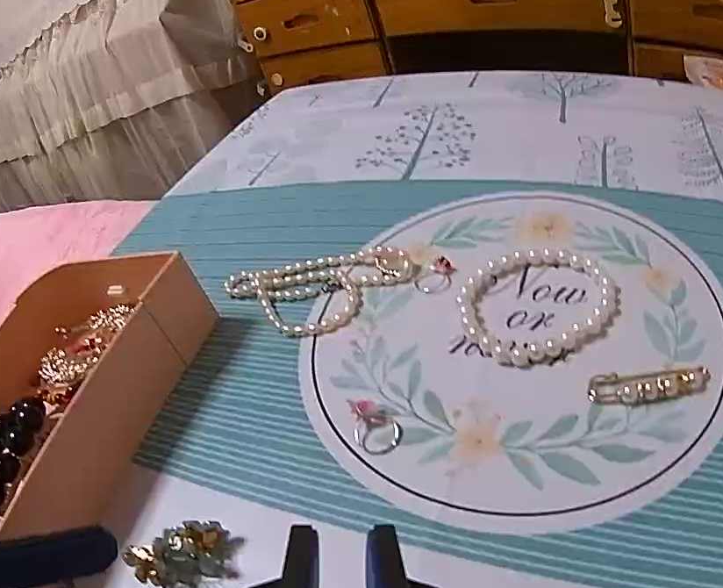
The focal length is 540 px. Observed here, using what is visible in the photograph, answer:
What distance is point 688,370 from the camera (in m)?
0.185

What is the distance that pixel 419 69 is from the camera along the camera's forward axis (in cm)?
108.1

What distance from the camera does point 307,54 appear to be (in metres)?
1.142

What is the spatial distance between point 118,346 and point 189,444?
5.6cm

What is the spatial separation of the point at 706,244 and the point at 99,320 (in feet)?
1.145

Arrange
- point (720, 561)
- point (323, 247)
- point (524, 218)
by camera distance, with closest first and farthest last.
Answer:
1. point (720, 561)
2. point (524, 218)
3. point (323, 247)

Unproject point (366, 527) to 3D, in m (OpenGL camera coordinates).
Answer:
(0.002, -0.082, -0.176)

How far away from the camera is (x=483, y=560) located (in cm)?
15.6

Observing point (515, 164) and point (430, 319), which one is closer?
point (430, 319)

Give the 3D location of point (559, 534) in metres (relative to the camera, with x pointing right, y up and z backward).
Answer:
(0.067, -0.076, -0.155)

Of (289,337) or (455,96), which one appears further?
(455,96)

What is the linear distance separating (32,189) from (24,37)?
60.3 cm

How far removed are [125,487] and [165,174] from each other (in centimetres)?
140.1

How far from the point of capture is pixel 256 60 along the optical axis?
1273mm

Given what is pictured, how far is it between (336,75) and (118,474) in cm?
110.7

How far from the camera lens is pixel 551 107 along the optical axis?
1.265ft

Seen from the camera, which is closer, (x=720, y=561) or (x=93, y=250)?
(x=720, y=561)

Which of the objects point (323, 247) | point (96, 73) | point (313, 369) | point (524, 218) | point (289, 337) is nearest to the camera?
point (313, 369)

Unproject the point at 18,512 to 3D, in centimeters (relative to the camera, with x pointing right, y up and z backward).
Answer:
(-13.7, -8.1, -16.8)

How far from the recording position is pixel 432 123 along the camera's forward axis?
405 millimetres

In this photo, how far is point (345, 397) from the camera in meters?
0.224

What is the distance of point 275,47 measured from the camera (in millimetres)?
1154

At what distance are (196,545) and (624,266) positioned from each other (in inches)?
8.98
